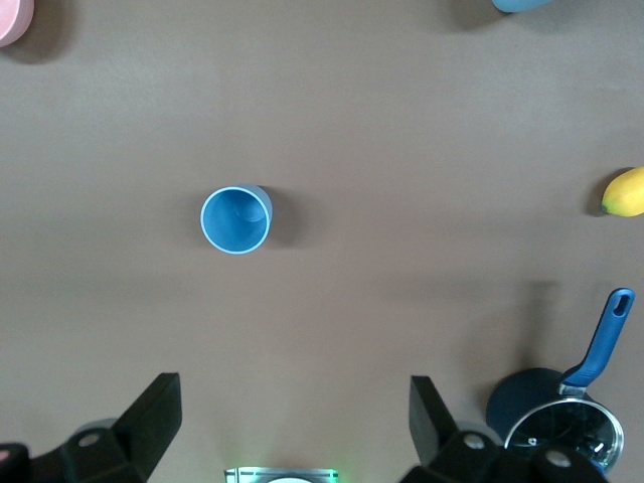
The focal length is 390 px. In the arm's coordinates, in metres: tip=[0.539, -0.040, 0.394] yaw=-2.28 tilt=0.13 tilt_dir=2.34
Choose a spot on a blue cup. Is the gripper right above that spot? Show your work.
Blue cup: pixel (237, 211)
Spot straight below the gripper: (317, 215)
Offset right in the image ~ -0.110 m
Offset up in the image ~ 0.008 m
Image right, in the arm's axes = (cos(yaw), sin(yaw)) = (cos(-2.28), sin(-2.28)) = (-0.651, -0.759)
Image up, in the arm's axes = (-sin(yaw), cos(yaw)) = (0.759, -0.651)
Move = offset right * image right + offset up * image up = -0.110 * (-0.651, -0.759) + 0.008 * (0.759, -0.651) = (0.078, 0.078) m
New position = tip + move = (0.539, -0.040) + (0.078, 0.078) = (0.617, 0.038) m
Distance to move = sqrt(0.078**2 + 0.078**2) = 0.110 m
Lined up (within 0.02 m)? 0.110 >= 0.02, so no
